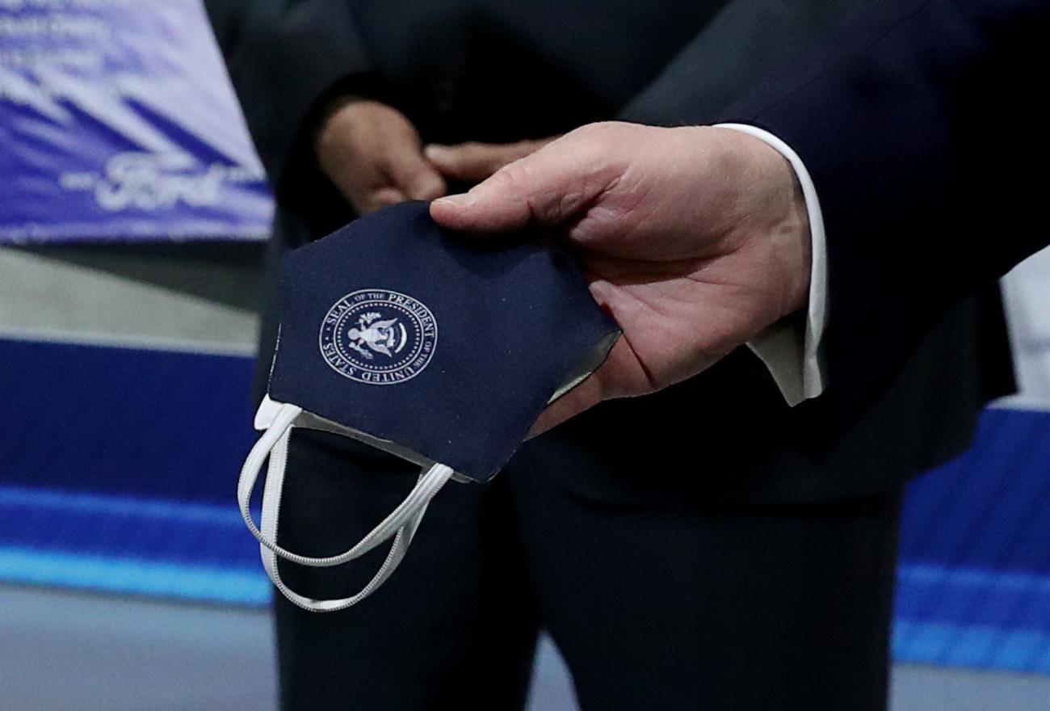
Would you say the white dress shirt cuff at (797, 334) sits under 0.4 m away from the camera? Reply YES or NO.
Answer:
NO.
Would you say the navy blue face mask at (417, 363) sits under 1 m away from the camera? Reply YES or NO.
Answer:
YES.
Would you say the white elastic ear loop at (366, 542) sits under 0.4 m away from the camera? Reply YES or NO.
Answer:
NO.
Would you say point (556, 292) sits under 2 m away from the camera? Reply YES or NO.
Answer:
YES.
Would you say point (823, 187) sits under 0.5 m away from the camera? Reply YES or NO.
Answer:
NO.
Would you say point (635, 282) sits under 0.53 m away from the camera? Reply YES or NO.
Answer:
NO.
